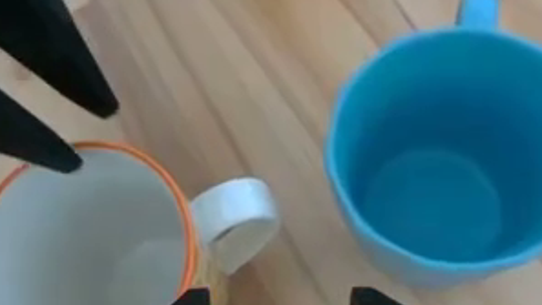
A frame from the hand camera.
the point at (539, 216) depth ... 22.8 centimeters
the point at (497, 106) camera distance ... 24.4 centimeters
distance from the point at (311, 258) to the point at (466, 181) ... 8.3 centimeters
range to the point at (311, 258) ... 29.2 centimeters
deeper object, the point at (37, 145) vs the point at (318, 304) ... The point at (318, 304)
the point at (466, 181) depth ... 28.9 centimeters
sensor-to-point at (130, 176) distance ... 22.5 centimeters
